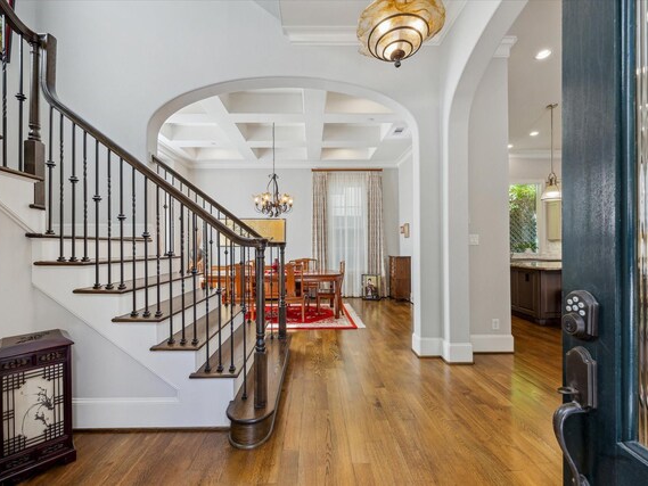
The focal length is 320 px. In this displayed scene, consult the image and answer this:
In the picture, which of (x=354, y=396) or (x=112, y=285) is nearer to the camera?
(x=112, y=285)

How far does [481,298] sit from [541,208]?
4117 millimetres

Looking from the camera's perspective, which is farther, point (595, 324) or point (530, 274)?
point (530, 274)

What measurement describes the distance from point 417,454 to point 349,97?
14.4 ft

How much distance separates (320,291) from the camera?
5424mm

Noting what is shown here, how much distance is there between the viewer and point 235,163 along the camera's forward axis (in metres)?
7.05

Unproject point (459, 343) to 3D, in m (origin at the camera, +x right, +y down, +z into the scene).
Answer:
(1.30, 0.97, 3.20)

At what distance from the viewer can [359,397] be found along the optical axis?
247cm

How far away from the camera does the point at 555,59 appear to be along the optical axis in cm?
370

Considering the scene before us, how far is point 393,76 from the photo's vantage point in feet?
11.1

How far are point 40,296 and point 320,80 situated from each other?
298cm

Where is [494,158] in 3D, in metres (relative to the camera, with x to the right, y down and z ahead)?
(1.78, -0.88, 3.48)

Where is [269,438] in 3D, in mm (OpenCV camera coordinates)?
(-330, 1169, 1927)

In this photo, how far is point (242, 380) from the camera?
7.49ft

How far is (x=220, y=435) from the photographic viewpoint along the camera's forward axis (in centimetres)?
197

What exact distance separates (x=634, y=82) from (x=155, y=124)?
370cm

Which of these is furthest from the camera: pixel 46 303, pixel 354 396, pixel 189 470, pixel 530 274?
pixel 530 274

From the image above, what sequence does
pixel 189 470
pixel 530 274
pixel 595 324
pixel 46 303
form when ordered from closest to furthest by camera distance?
pixel 595 324
pixel 189 470
pixel 46 303
pixel 530 274

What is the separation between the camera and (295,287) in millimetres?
5091

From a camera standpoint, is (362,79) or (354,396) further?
(362,79)

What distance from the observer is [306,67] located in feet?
10.8

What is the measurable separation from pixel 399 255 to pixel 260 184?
3484 mm

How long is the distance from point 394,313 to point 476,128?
3194 mm
